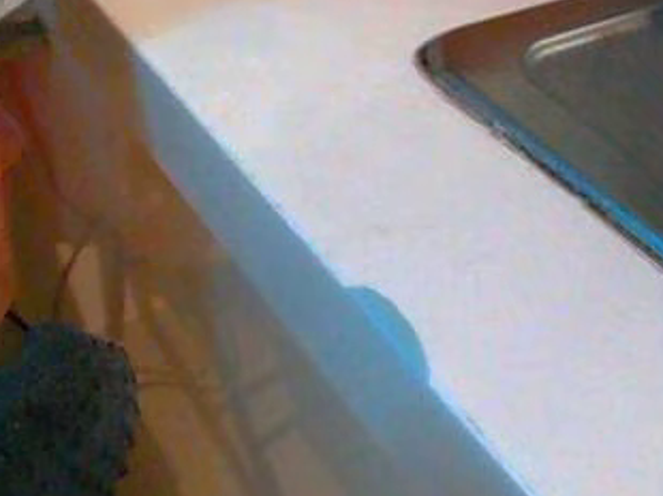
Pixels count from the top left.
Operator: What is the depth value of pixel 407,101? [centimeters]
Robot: ~23.7 centimeters
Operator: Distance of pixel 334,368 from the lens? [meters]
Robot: ~0.200 meters
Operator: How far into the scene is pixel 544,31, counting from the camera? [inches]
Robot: ~10.2 inches
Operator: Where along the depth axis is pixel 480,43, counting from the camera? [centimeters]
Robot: ~25.3 centimeters
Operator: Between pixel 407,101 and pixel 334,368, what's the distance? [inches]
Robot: ~3.2 inches
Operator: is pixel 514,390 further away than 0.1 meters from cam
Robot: yes
